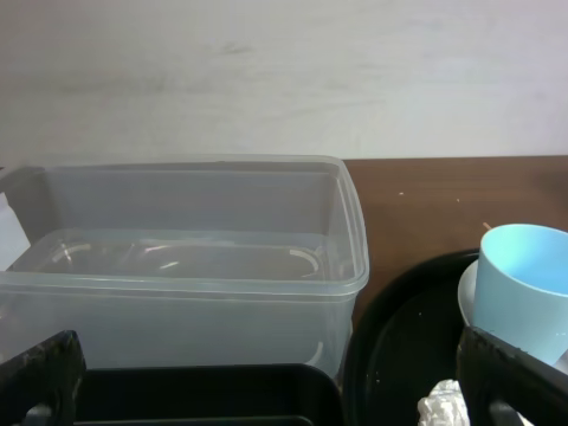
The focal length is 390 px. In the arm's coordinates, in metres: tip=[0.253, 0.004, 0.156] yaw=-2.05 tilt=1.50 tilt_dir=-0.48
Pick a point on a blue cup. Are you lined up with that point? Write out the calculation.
Blue cup: at (549, 277)
Spot straight below the gripper: below the picture
Gap right in the picture ≈ 0.199 m
Gap up in the picture ≈ 0.150 m
Picture right, in the arm's axes = (cos(yaw), sin(yaw)) = (cos(-2.05), sin(-2.05)) = (-0.461, -0.887)
Picture up, in the arm's axes = (-sin(yaw), cos(yaw)) = (0.887, -0.461)
Move = gap right × picture right + gap up × picture up = 0.199 × (-0.461, -0.887) + 0.150 × (0.887, -0.461) = (0.041, -0.246) m
Target = tip + move = (0.253, 0.004) + (0.041, -0.246) = (0.294, -0.242) m
Distance to move = √(0.041² + (-0.246)²) = 0.249 m
Lined up (within 0.02 m)? 0.249 ≥ 0.02, so no
